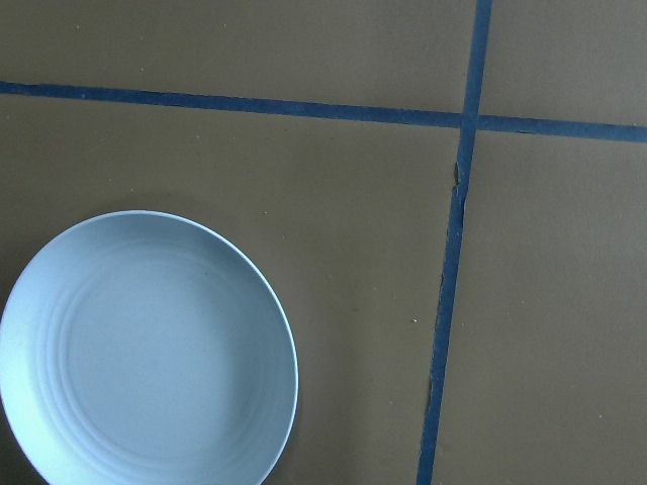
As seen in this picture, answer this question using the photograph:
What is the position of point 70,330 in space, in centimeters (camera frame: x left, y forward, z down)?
(19.2, 35.2, 6.8)

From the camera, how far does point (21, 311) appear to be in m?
0.34

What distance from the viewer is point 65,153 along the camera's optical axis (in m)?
0.36

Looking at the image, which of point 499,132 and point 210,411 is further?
point 210,411

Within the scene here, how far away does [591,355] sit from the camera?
31.3 cm

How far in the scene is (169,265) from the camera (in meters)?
0.34

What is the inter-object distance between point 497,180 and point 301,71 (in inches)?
6.15

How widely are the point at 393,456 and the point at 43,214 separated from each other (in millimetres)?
321

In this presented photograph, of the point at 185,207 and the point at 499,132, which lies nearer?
the point at 499,132

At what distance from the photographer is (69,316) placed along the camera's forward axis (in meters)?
0.35

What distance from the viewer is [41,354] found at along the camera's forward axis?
0.35m

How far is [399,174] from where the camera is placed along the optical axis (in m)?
0.33

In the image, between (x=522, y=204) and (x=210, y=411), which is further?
(x=210, y=411)

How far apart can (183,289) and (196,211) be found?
5.8 centimetres

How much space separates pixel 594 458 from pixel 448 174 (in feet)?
0.71

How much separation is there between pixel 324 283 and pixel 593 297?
18.2cm

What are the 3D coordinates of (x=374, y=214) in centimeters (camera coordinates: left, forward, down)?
(-3.5, 32.8, -1.8)

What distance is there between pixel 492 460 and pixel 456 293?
4.68 inches

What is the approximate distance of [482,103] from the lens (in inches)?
12.44

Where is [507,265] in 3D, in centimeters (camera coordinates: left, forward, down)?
(-12.5, 31.8, 1.7)

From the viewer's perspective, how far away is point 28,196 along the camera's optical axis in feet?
1.20
